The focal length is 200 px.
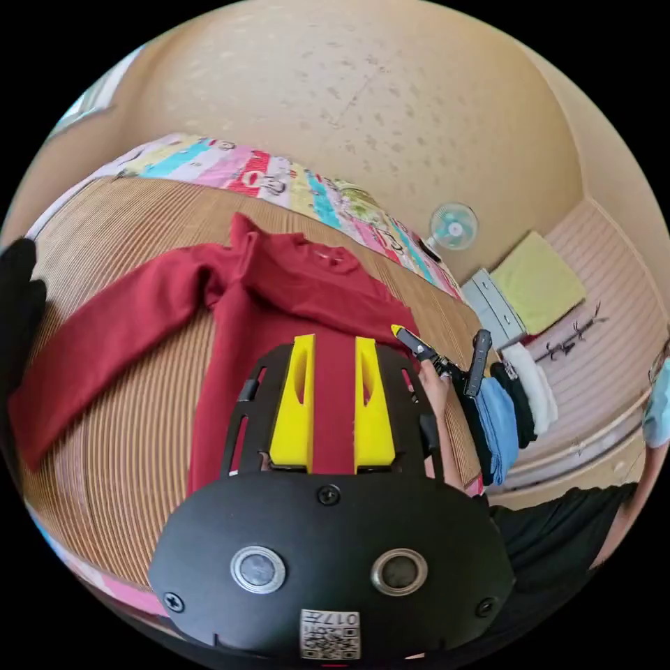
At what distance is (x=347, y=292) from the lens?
0.479 metres

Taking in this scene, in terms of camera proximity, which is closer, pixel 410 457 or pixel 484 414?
pixel 410 457

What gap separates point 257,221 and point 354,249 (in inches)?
15.22

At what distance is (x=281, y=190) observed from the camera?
68.8 cm

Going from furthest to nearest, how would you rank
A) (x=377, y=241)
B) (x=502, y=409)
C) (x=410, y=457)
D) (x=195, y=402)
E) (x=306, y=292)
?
(x=377, y=241)
(x=502, y=409)
(x=306, y=292)
(x=195, y=402)
(x=410, y=457)

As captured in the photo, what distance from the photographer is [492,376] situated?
26.86 inches

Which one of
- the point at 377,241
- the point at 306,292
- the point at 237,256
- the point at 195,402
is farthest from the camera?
the point at 377,241

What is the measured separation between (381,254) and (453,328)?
0.510m

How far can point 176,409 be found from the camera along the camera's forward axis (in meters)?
0.192

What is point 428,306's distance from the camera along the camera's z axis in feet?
2.725

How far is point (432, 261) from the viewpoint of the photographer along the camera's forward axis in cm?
142.9

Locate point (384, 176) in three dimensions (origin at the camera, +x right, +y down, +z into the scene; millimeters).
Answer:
(353, -1279, 1198)

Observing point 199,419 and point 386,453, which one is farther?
point 199,419

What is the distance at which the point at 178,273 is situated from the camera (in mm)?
240

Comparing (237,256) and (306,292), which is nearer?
(237,256)

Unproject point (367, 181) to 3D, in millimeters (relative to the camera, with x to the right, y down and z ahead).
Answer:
(221, -1233, 1226)

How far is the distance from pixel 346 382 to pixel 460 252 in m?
2.364

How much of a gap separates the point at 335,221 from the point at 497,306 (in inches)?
92.69

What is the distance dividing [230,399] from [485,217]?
2556 mm

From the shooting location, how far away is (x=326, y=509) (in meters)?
0.042

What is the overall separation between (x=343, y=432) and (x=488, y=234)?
103.01 inches

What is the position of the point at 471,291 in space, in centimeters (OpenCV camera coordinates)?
(179.4, -67.0, 226.7)

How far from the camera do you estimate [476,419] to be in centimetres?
51.7
